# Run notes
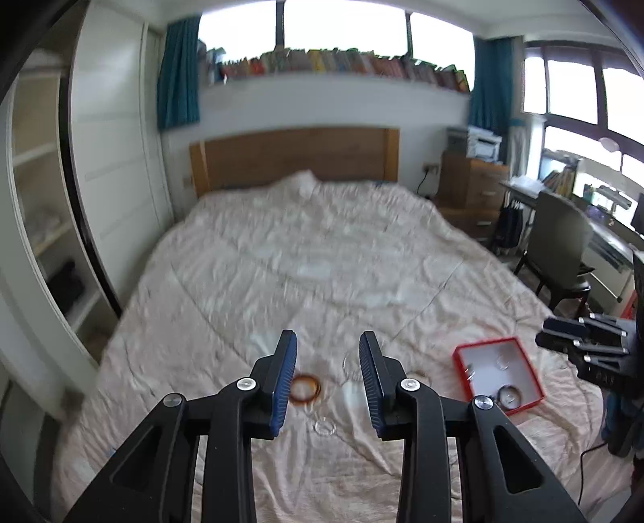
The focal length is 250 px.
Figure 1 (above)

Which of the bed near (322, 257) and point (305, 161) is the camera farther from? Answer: Point (305, 161)
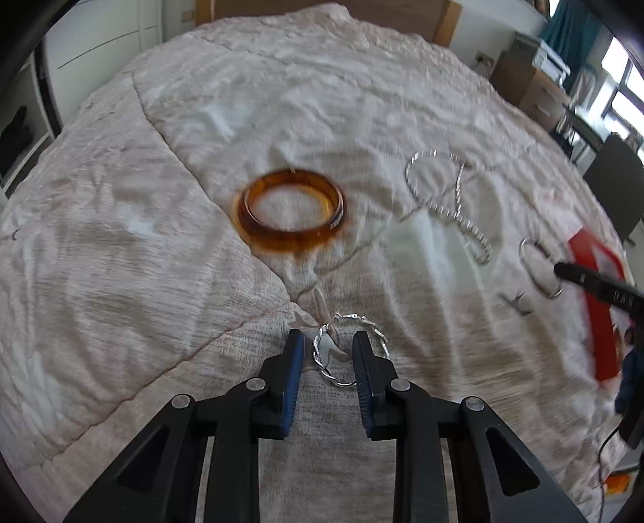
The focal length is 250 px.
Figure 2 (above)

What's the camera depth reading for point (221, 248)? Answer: Roughly 14 centimeters
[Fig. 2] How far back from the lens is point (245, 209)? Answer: Roughly 16 centimeters
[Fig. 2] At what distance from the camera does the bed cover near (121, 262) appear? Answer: Roughly 11 centimeters
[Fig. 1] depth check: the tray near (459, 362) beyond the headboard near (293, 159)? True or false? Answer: False
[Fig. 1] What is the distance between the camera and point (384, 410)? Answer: Roughly 7 centimeters
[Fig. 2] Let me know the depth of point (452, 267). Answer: Roughly 16 centimeters
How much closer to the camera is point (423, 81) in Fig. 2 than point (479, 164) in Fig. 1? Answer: 108 centimeters
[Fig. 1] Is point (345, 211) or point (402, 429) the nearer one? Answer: Point (402, 429)
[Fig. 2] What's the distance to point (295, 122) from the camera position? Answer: Roughly 22 centimeters
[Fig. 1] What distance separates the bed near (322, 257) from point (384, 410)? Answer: Roughly 88 centimeters
